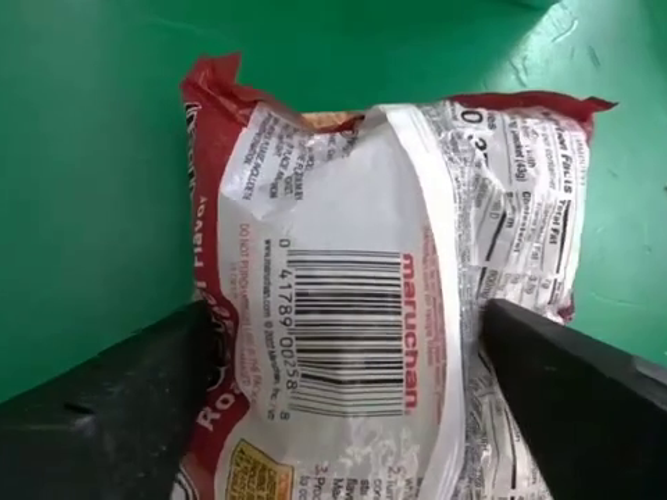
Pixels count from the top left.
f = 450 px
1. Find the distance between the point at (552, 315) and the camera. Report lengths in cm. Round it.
11
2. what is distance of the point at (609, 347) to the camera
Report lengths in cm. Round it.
8
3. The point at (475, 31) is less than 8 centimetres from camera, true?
no
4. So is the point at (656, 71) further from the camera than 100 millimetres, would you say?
yes
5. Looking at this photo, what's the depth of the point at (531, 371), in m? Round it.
0.09
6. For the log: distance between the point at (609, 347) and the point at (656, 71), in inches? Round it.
7
